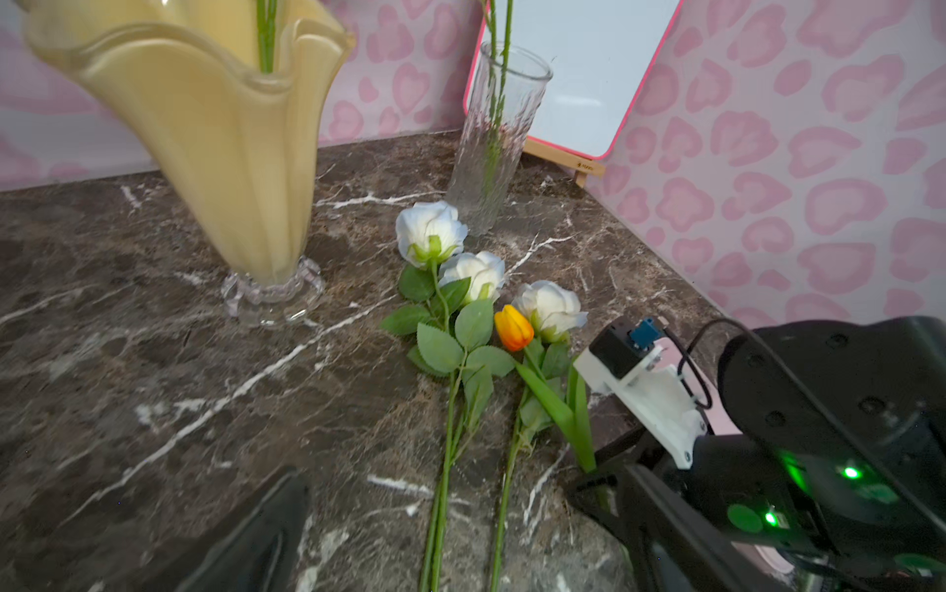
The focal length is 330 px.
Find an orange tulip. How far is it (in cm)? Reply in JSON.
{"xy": [514, 328], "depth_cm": 33.5}
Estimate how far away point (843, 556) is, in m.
0.159
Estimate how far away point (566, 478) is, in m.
0.305
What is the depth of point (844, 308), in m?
0.474
